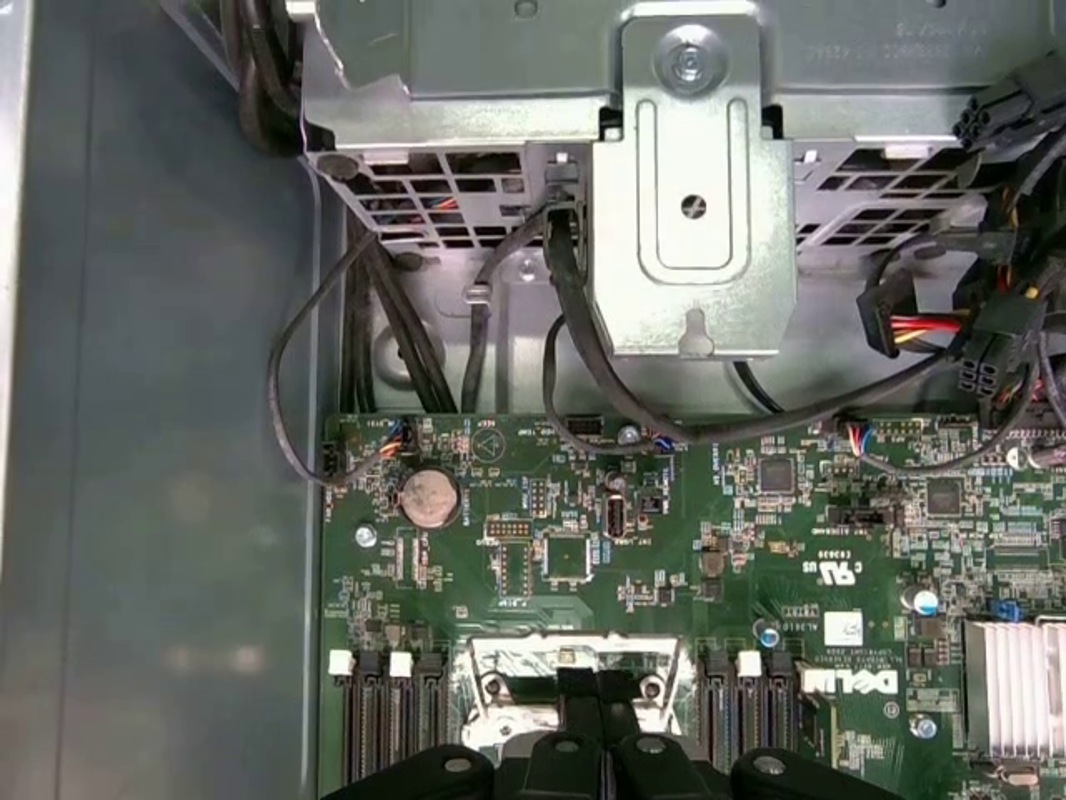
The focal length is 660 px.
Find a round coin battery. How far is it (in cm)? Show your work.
Location: (432, 497)
Edges: (397, 497), (460, 497)
Span in pixels = 460 − 397 = 63 px
Actual span ≈ 2.2 cm
Depth = focal length × actual span ÷ span in pixels = 660 × 2.2 ÷ 63 = 23.0 cm
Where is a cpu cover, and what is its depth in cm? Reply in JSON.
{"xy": [497, 689], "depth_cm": 22.9}
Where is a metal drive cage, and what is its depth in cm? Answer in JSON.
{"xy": [692, 200], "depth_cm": 15.9}
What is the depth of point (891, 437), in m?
0.232
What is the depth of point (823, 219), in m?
0.215
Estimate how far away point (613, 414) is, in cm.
24.5
